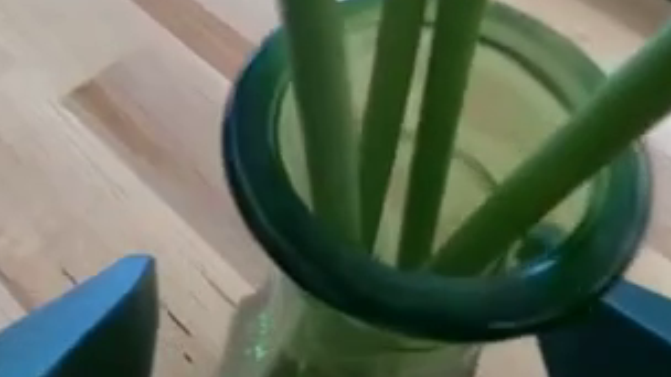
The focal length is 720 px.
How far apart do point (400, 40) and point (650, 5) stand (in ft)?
0.76

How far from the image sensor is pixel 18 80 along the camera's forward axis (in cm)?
22.4

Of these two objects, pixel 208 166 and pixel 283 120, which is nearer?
pixel 283 120

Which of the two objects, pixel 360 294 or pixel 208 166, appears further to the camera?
pixel 208 166

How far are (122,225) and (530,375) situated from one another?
119mm

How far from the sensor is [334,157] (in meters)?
0.08

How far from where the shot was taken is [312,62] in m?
0.07

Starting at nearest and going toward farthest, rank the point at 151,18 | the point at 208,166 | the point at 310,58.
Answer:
the point at 310,58 → the point at 208,166 → the point at 151,18

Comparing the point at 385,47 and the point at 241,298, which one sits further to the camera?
the point at 241,298

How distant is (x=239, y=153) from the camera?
0.08m

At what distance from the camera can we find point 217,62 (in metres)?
0.24

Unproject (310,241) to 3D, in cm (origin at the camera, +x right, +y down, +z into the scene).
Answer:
(-0.3, 0.5, 7.5)

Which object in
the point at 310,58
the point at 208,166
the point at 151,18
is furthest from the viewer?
the point at 151,18

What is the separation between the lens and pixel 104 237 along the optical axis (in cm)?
19.9

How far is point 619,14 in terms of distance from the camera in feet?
0.90

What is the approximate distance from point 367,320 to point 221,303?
124mm

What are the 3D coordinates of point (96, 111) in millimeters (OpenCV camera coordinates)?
(-76, -24, 222)

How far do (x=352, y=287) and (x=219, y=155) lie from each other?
15.1 cm

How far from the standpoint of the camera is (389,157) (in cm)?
9.0

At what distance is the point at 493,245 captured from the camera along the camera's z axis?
3.18 inches

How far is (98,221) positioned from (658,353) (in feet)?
0.53

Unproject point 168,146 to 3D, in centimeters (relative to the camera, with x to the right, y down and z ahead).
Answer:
(-5.2, -1.3, 21.8)

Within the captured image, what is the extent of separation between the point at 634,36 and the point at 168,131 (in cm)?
17.2
